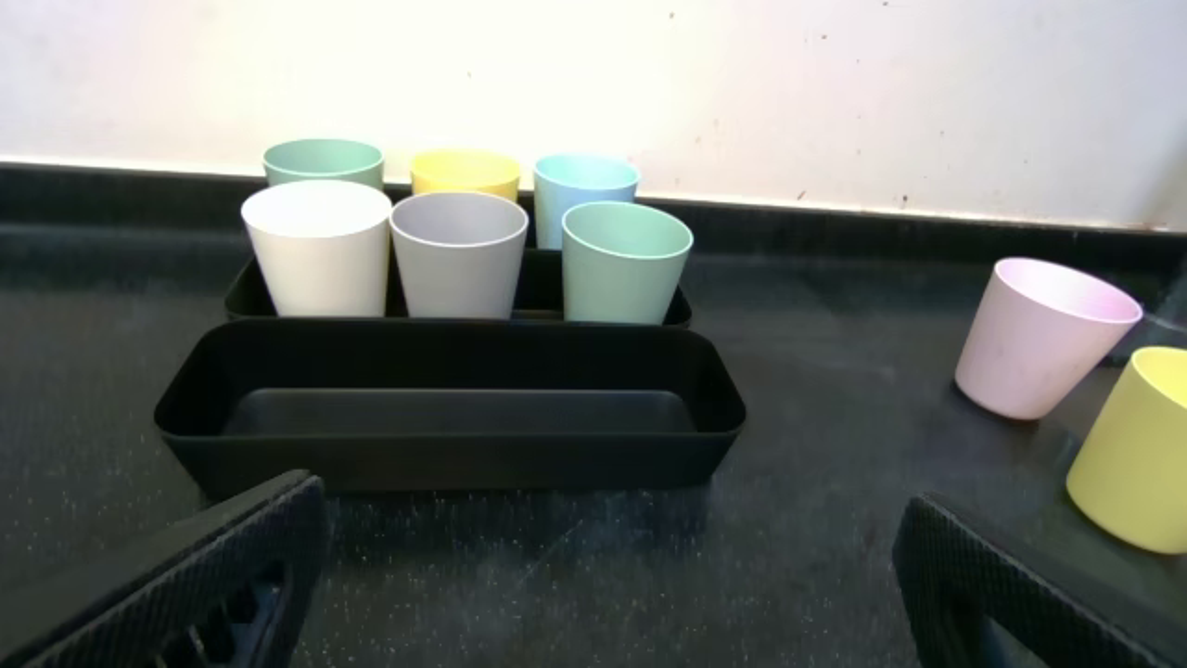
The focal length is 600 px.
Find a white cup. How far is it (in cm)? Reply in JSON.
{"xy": [316, 219], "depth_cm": 34.5}
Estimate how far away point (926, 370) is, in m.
0.420
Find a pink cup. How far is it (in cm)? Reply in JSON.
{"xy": [1058, 316], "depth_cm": 33.2}
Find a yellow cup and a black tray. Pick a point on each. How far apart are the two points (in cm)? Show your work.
Yellow cup: pixel (1126, 475), depth: about 29.0 cm
Black tray: pixel (390, 405), depth: about 32.4 cm
Gap in the image plane: about 37.0 cm
Depth gap = 32.4 - 29.0 = 3.4 cm
Distance = sqrt(gap in the image plane^2 + depth gap^2) = sqrt(37.0^2 + 3.4^2) = 37.2 cm
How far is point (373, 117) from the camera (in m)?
0.444
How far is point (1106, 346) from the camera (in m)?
0.336
